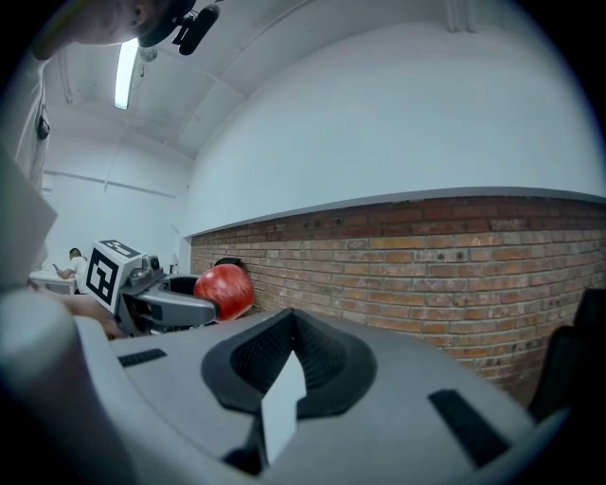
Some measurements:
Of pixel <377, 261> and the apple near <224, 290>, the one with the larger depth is pixel <377, 261>.
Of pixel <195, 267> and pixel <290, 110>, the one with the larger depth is pixel <195, 267>.
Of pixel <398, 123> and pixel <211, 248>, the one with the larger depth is pixel <211, 248>.
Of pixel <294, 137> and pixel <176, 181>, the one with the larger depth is pixel <176, 181>.
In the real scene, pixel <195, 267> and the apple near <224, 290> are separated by 233 centimetres, point to point.
